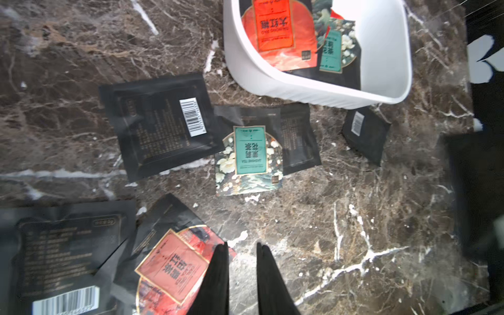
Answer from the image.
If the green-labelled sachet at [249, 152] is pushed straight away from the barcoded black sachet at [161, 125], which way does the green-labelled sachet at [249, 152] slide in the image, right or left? right
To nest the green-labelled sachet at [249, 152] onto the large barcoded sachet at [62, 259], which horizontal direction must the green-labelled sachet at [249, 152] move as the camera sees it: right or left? left
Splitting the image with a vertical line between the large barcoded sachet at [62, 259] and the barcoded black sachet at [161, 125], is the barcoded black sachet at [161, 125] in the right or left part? right
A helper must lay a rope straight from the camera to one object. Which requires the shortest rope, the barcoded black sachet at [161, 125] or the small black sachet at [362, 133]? the barcoded black sachet
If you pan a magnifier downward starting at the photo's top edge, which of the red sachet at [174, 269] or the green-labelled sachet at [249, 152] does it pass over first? the green-labelled sachet
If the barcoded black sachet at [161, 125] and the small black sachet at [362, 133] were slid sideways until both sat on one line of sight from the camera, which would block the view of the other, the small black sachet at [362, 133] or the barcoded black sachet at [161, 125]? the barcoded black sachet
